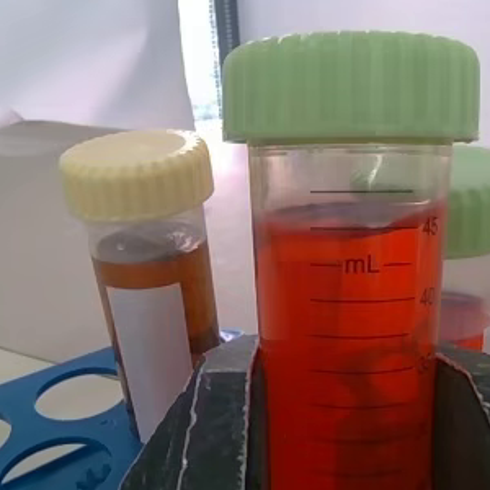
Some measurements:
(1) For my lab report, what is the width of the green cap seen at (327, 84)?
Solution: That'd be about 1 cm.
